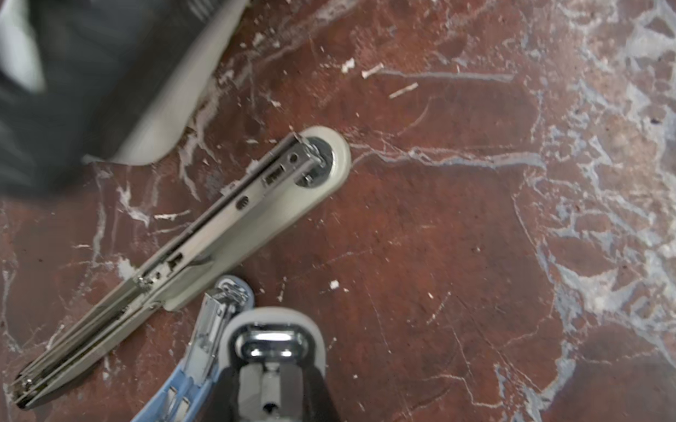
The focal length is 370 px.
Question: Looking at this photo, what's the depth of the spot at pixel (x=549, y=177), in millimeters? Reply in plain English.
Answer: I'd estimate 185 mm.

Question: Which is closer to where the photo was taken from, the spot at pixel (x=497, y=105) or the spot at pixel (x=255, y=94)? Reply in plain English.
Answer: Should be the spot at pixel (x=497, y=105).

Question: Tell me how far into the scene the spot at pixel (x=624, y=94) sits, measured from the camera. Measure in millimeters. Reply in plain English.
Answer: Estimated at 179 mm.

